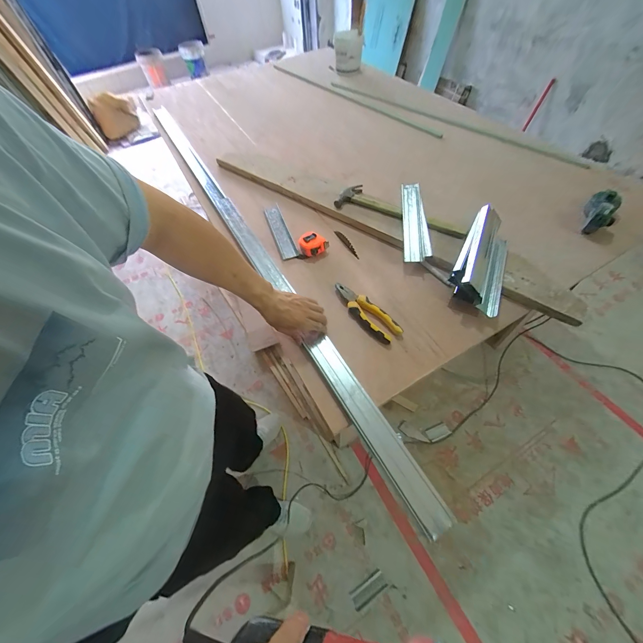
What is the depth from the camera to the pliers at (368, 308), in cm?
65.7
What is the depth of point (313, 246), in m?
0.759
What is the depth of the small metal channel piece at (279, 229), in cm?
84.0
